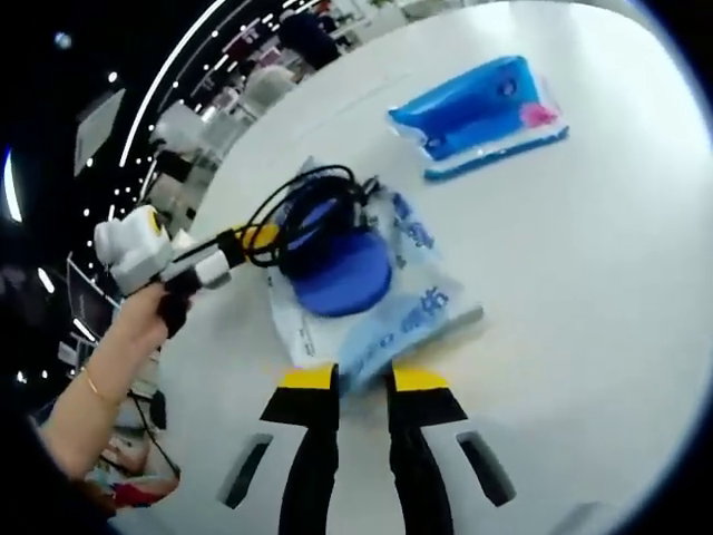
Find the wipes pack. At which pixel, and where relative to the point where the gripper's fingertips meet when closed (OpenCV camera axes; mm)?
(384, 318), offset (2, -25, -1)

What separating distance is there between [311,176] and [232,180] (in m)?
0.43

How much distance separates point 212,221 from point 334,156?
1.241 feet

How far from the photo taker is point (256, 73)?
4.934 ft

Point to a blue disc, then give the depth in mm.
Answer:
(340, 273), 155 mm

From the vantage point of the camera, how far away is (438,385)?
3.37 inches

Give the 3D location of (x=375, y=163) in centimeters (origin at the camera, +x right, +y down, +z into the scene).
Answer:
(1.3, -9.1, 20.4)

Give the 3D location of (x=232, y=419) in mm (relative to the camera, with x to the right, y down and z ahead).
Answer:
(-131, 159, 173)

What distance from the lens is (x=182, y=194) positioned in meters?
3.37

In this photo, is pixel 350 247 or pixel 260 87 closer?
pixel 350 247

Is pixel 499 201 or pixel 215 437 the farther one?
pixel 215 437

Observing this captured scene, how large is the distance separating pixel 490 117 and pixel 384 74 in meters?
0.28

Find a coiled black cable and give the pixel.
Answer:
(312, 206)

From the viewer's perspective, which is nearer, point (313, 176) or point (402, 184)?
point (402, 184)

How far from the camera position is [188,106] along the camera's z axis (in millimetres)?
2818

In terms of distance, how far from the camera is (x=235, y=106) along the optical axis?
2.22m

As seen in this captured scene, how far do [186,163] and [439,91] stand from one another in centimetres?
359.2

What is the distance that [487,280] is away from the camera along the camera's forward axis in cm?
11.1

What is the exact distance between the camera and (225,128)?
2.10m

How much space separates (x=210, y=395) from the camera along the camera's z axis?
0.21 meters
